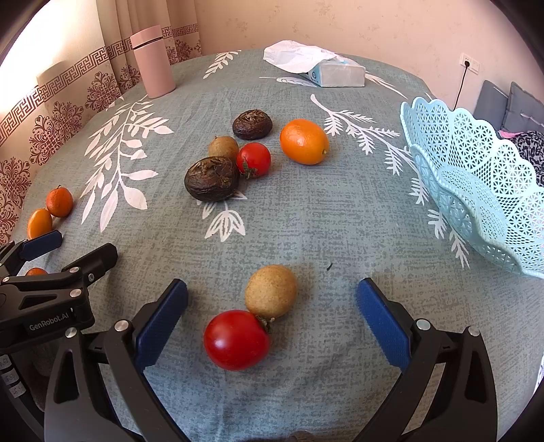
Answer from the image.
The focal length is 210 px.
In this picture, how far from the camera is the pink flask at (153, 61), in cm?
~27 centimeters
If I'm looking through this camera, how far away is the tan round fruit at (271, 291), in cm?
~9 centimeters
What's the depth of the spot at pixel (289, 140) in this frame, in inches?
~6 inches
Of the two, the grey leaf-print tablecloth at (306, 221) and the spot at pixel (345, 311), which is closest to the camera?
the spot at pixel (345, 311)
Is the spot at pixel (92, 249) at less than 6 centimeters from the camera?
no
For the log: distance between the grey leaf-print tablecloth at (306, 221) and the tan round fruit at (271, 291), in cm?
~6 centimeters
